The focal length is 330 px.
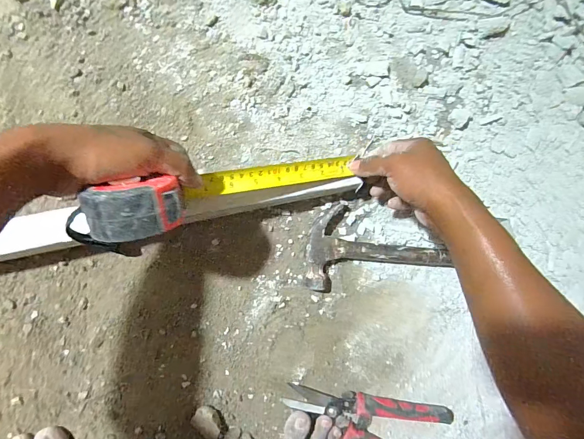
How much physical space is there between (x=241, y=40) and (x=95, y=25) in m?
0.164

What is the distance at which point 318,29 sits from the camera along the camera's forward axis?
407 millimetres

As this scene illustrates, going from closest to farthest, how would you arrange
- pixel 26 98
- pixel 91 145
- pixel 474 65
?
pixel 91 145
pixel 26 98
pixel 474 65

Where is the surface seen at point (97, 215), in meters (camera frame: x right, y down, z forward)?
(-0.140, -0.003, 0.238)

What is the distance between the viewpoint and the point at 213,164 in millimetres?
396

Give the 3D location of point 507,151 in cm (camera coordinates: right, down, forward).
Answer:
(29.6, -9.3, 45.4)

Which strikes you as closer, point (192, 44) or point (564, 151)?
point (192, 44)

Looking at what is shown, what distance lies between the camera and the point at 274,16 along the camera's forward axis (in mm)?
399

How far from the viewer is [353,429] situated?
423mm

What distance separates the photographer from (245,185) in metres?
0.335

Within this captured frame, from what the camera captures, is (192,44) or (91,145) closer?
(91,145)

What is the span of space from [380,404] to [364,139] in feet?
1.100

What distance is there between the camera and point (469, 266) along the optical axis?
288mm

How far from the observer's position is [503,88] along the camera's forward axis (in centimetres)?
45.1

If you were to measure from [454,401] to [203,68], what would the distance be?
544 millimetres

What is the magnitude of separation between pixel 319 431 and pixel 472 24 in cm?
56.3

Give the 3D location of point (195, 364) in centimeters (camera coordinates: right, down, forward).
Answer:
(-11.8, 17.7, 40.3)

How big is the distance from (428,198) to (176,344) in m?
0.329

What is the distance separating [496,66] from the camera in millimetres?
447

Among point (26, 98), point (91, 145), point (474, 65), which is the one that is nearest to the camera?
point (91, 145)

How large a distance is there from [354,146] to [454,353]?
0.313m

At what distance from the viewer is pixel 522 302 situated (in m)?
0.254
